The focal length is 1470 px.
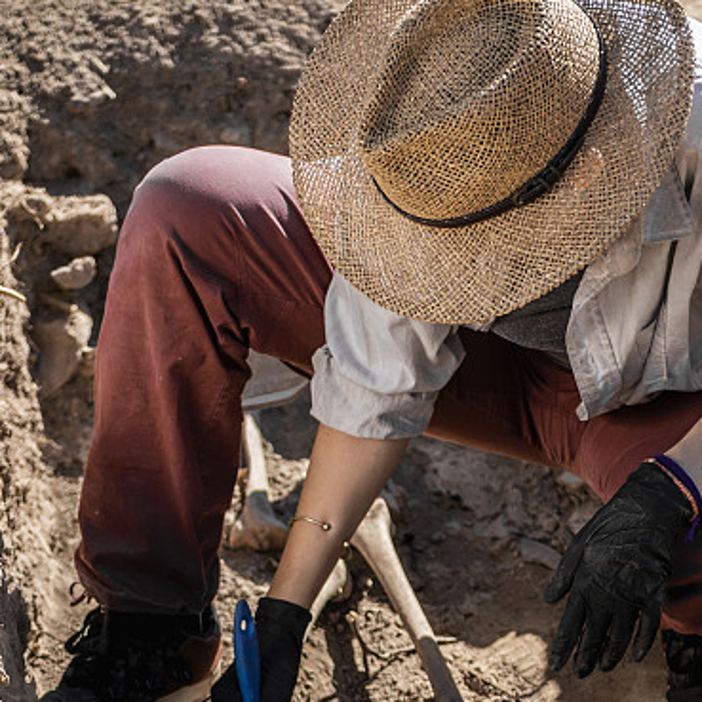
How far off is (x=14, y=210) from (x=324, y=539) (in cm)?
140

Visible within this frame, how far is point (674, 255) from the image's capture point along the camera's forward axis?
250 cm

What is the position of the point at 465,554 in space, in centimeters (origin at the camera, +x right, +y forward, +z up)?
(29, 367, -51)

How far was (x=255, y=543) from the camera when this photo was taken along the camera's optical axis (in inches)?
137

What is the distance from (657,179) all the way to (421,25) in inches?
16.8

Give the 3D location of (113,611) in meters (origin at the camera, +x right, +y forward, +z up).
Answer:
(-0.49, 2.98, -0.53)

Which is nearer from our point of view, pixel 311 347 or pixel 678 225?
pixel 678 225

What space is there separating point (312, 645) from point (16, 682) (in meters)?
0.70

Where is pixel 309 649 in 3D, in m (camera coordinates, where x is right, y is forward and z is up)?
(-0.09, 3.27, -0.67)

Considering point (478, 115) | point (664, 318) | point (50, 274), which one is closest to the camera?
point (478, 115)

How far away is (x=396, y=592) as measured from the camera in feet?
10.7

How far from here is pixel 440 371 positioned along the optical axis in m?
2.68

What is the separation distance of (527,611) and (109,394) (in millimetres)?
1170

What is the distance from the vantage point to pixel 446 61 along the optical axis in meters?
2.23

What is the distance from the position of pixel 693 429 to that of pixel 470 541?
4.09 ft

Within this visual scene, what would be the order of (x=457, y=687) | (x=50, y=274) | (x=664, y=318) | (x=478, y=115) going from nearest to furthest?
(x=478, y=115), (x=664, y=318), (x=457, y=687), (x=50, y=274)

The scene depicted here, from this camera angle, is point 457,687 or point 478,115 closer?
point 478,115

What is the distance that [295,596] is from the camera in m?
2.73

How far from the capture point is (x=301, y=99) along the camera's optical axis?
8.66 ft

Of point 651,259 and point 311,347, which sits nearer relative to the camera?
point 651,259

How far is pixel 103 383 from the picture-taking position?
2928 mm

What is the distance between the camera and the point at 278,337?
2938 millimetres

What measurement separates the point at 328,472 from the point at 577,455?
0.49 meters
